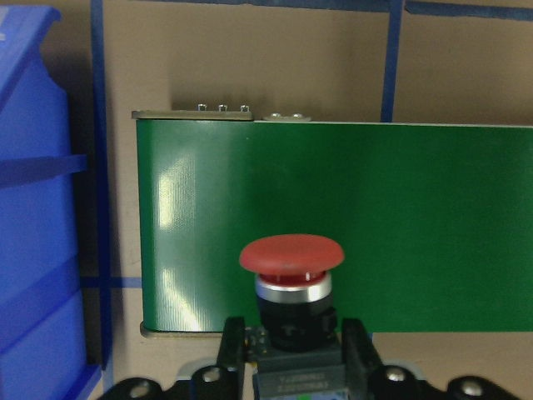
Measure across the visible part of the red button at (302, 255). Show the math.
True span ~ 4.2 cm
Edges: (241, 255), (343, 255)
Span in the image = 343 - 241 = 102 px
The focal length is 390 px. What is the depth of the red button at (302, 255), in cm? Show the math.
Depth = focal length * true span / span in the image = 390 * 4.2 / 102 = 16.1 cm
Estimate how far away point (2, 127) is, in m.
0.22
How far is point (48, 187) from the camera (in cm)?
28.0
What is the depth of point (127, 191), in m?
0.33
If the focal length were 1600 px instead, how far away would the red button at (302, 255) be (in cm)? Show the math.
Depth = focal length * true span / span in the image = 1600 * 4.2 / 102 = 65.9 cm
